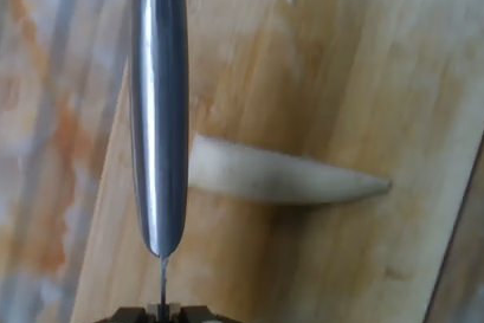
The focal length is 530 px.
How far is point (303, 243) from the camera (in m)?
0.358
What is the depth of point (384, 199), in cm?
35.6
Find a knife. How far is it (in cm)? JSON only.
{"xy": [159, 101], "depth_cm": 14.4}
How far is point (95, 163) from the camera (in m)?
0.357
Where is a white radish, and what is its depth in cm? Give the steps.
Pixel: (282, 178)
Opposite edges: (282, 204), (293, 156)
Span in the image = √((293 − 282)² + (204 − 156)²) = 49 px
Actual span ≈ 3.2 cm
Depth = focal length × actual span ÷ span in the image = 530 × 3.2 ÷ 49 = 34.6 cm
